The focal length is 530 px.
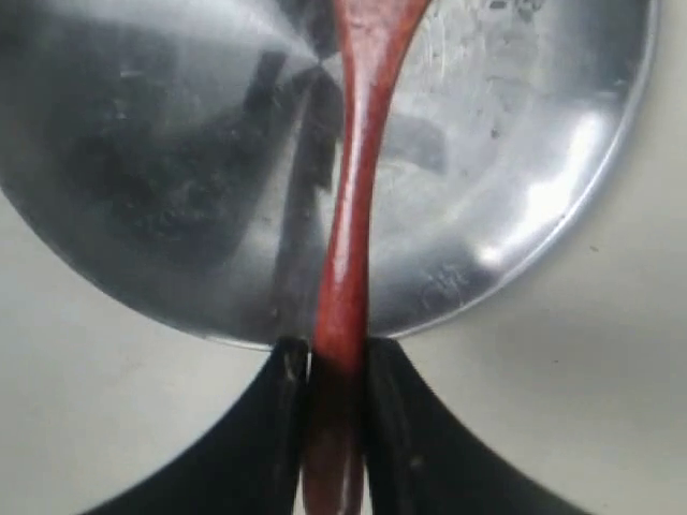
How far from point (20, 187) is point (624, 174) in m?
0.204

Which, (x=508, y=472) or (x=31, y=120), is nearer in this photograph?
(x=508, y=472)

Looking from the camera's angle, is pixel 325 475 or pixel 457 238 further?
pixel 457 238

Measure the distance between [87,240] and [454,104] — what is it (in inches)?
4.96

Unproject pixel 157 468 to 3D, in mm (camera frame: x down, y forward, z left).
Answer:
(95, 219, 76)

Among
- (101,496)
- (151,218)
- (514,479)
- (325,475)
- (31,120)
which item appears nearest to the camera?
(514,479)

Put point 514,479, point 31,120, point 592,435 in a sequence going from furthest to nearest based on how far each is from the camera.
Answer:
1. point 592,435
2. point 31,120
3. point 514,479

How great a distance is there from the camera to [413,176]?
0.183 m

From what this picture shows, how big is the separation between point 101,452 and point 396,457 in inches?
7.06

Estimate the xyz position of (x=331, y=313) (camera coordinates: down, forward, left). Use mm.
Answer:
(15, 104, 2)

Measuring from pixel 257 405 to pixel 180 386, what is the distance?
0.434 ft

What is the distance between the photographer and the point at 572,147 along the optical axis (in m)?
0.178

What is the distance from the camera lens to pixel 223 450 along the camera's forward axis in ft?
0.240

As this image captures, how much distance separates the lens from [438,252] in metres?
0.192

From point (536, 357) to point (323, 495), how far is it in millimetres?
151

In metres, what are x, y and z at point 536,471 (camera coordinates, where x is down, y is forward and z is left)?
(0.111, 0.251, -0.091)

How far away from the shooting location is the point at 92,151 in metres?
0.164

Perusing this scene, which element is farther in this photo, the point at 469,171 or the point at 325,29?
the point at 469,171

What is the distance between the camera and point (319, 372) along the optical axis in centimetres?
10.4

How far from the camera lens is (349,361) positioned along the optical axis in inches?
4.06

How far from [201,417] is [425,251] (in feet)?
0.365

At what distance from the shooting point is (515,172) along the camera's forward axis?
184 millimetres

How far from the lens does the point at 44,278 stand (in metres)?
0.181
